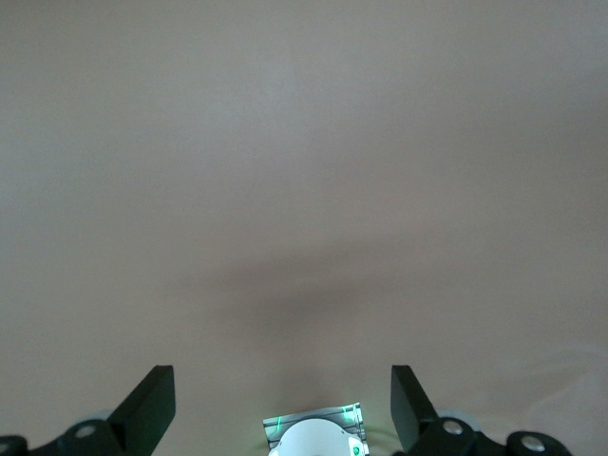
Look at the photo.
What depth does the camera see the spot at (447, 364) at?
Approximately 71.0 cm
Check whether the distance from the camera to the spot at (556, 254) is below 100 cm. (Y/N)
Y
Find which of the spot at (473, 434) and the spot at (586, 247) lies farther from the camera.
The spot at (586, 247)
